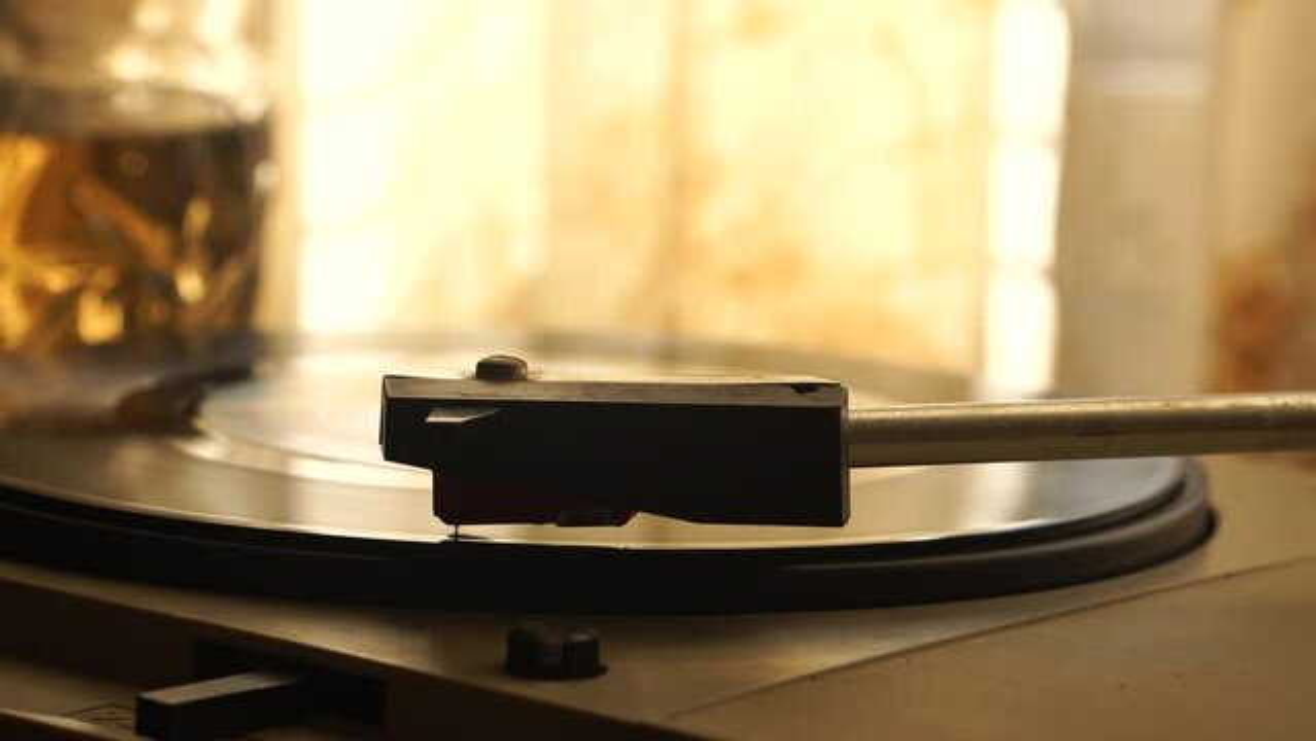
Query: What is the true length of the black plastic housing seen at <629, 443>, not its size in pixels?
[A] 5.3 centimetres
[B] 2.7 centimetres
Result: A
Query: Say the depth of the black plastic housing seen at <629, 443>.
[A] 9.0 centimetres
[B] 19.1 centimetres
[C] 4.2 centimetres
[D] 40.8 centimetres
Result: D
